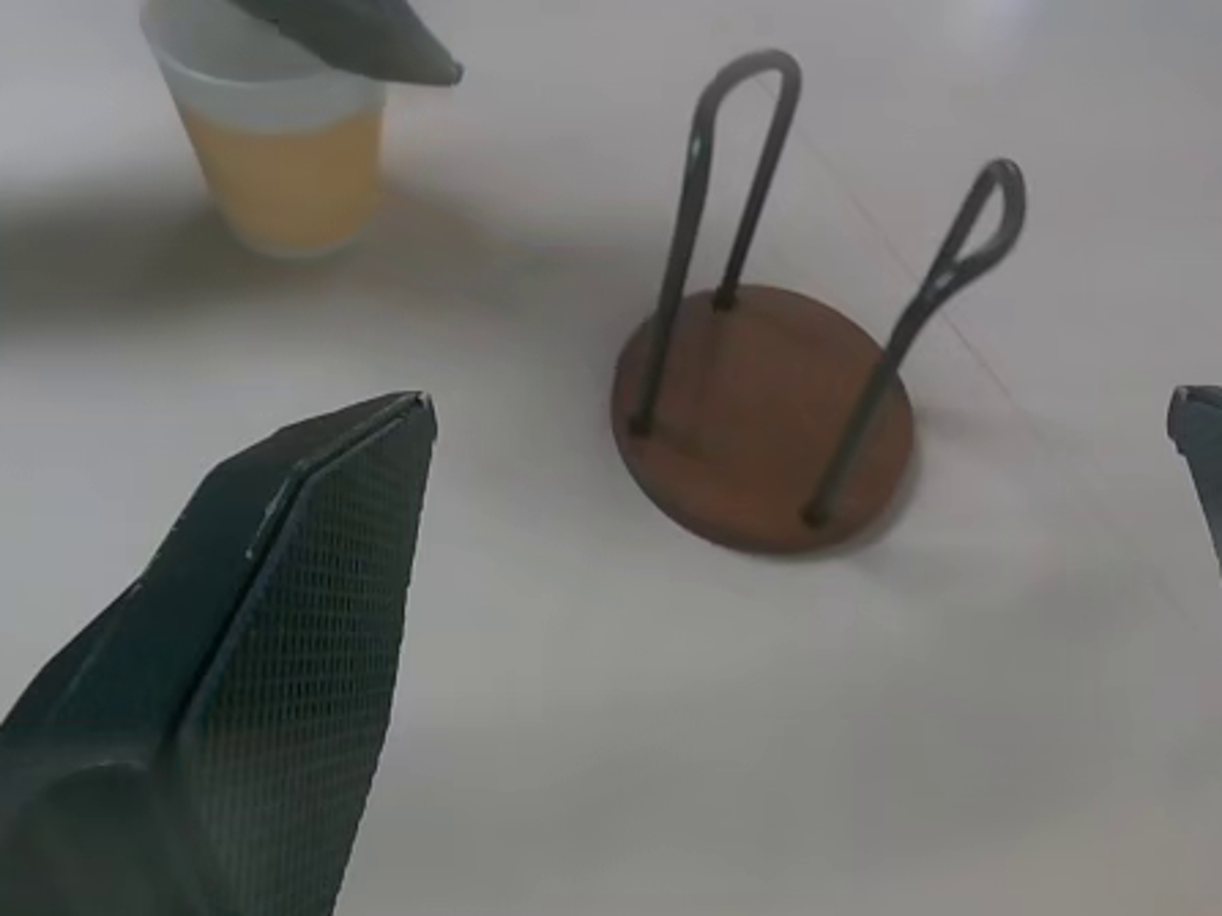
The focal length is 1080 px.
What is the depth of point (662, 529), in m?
0.336
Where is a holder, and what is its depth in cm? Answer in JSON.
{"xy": [736, 381], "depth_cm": 36.9}
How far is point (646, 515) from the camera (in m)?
0.338
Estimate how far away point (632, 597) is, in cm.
32.1
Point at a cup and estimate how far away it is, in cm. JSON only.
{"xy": [282, 127], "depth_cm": 32.1}
